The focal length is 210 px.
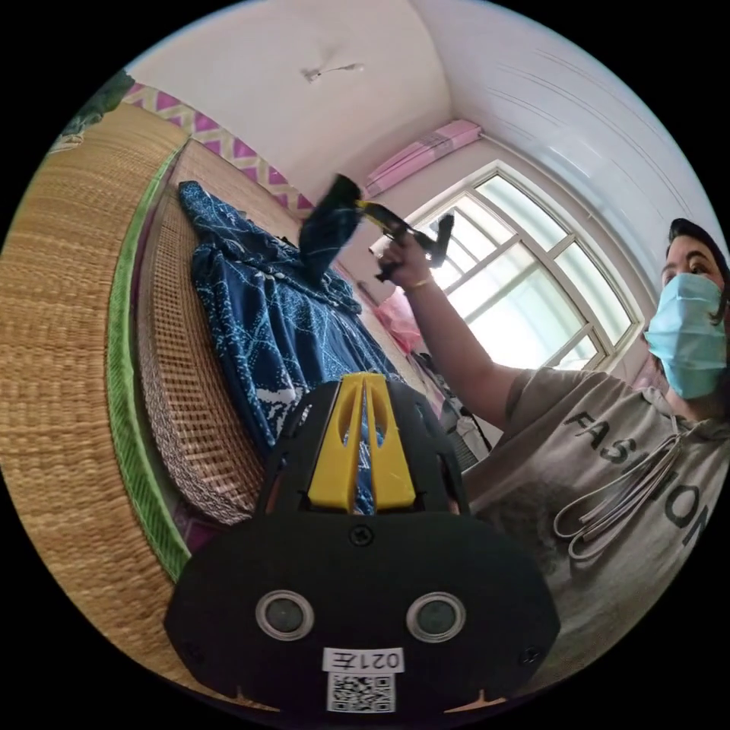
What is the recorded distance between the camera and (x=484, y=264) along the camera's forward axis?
1668 millimetres

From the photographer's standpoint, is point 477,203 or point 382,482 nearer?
point 382,482

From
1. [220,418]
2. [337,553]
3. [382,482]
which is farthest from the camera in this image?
[220,418]

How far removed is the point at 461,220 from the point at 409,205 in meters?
0.56

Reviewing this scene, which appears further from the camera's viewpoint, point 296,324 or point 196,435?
point 296,324

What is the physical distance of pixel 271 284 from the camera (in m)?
0.34

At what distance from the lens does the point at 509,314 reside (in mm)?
1639

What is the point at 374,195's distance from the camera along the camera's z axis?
1.77 metres

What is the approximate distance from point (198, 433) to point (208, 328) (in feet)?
0.38

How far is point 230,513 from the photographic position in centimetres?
9.7

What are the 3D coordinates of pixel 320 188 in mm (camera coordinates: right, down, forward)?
(-515, -1889, 1700)

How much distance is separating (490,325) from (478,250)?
75.6 centimetres

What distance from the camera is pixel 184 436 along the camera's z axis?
103 mm

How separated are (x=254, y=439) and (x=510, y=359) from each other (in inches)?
78.98

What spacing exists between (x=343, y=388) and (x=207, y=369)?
0.14m

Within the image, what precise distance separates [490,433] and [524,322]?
40.74 inches

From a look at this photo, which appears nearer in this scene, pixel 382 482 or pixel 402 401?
pixel 382 482

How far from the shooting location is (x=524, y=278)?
156.8 cm

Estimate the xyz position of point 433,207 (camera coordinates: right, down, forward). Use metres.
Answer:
(0.647, -1.666, 1.738)

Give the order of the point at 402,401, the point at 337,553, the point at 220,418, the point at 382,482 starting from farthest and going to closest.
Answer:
the point at 220,418
the point at 402,401
the point at 382,482
the point at 337,553

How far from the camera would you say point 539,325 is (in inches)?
60.86

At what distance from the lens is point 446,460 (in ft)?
0.24

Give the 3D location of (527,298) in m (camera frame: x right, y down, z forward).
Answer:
(1.436, -0.666, 1.574)
